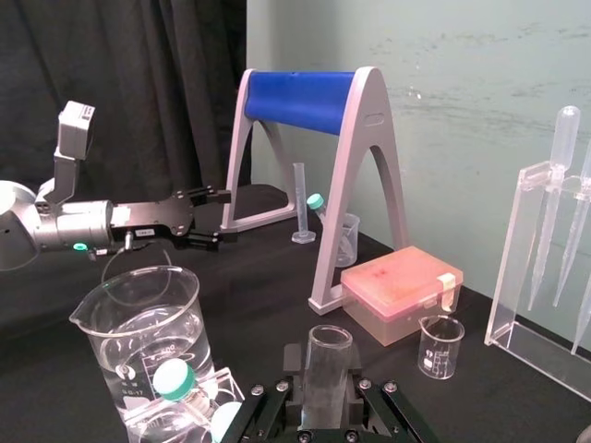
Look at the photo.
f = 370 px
### the spot at pixel (447, 319) or the spot at pixel (506, 54) nearer to camera
the spot at pixel (447, 319)

### Which is the more distant of the spot at pixel (141, 96) and the test tube at (328, 365)?
the spot at pixel (141, 96)

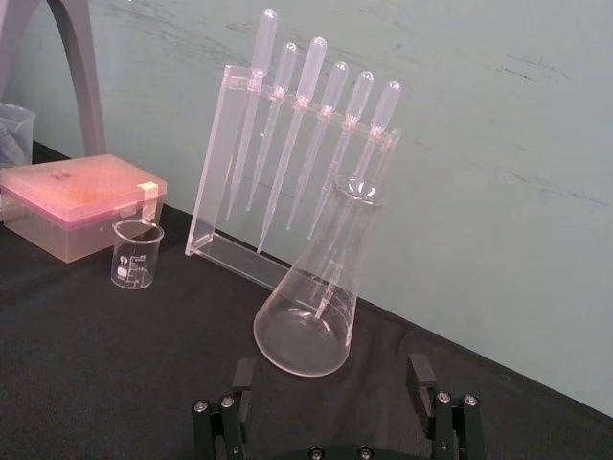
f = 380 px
### the spot at pixel (569, 158) or the Erlenmeyer flask at (309, 321) nearer to camera
the Erlenmeyer flask at (309, 321)

### Which is the more distant of the spot at pixel (509, 394) and the spot at pixel (18, 38)?
the spot at pixel (509, 394)

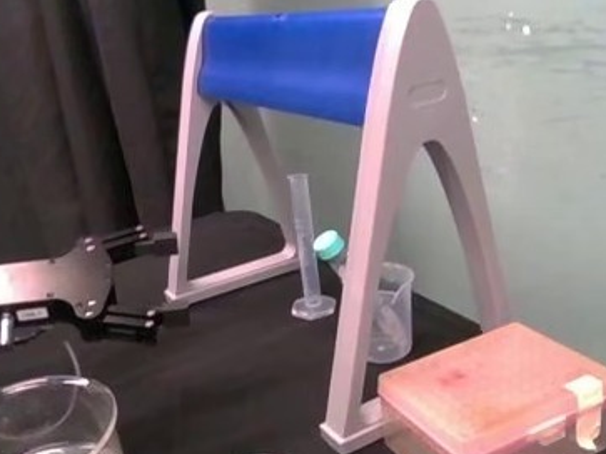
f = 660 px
### the spot at pixel (149, 154) or the spot at pixel (458, 85) nearer to camera
the spot at pixel (458, 85)

### Which is the more distant of the spot at pixel (281, 349) and the spot at pixel (484, 19)?
the spot at pixel (484, 19)

